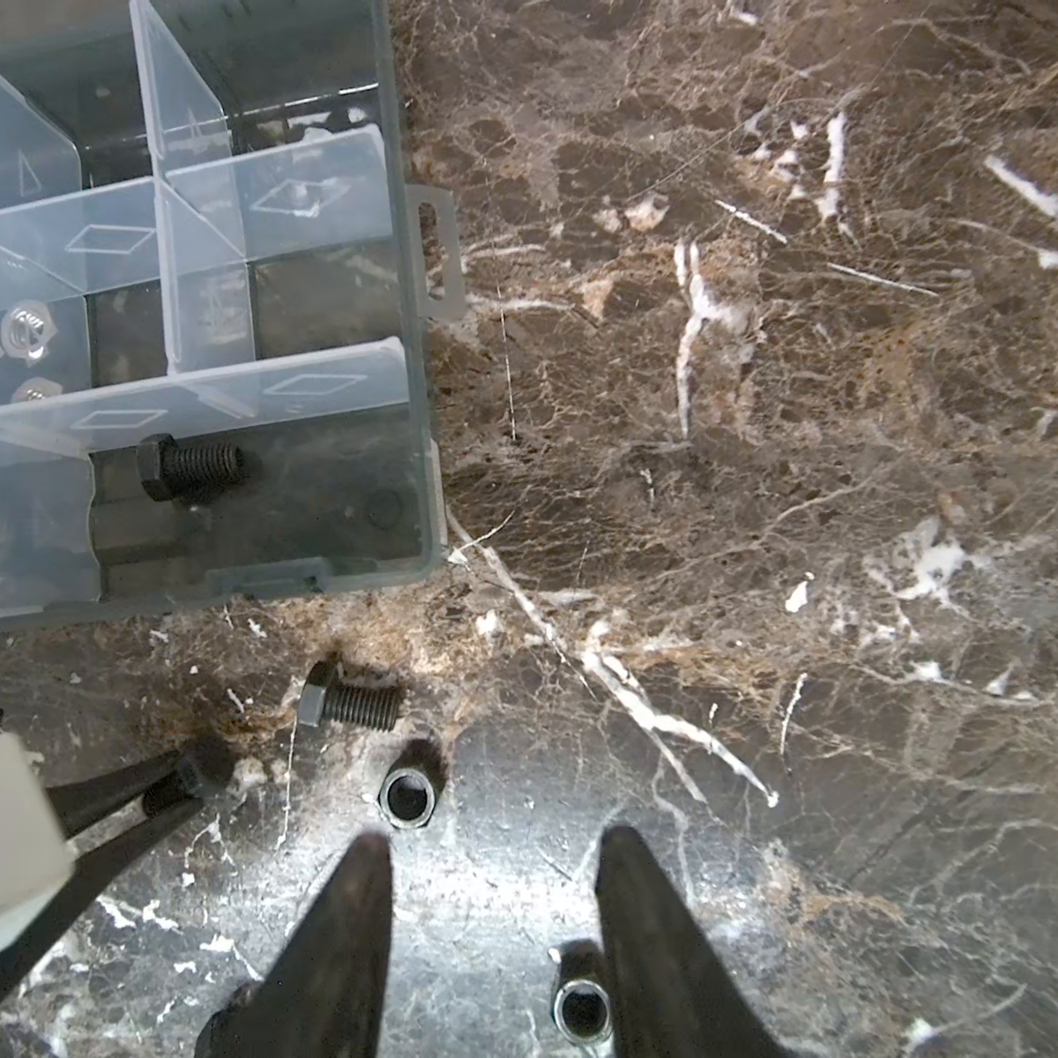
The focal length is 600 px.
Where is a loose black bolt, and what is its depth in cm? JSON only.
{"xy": [352, 706], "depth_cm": 21.6}
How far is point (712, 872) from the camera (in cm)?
21.1
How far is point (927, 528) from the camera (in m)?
0.212
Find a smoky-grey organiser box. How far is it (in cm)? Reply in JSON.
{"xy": [417, 434], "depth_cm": 18.5}
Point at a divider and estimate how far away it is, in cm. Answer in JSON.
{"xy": [33, 513], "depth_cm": 21.2}
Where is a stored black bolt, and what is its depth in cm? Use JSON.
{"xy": [192, 466], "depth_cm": 22.6}
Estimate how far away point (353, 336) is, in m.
0.241
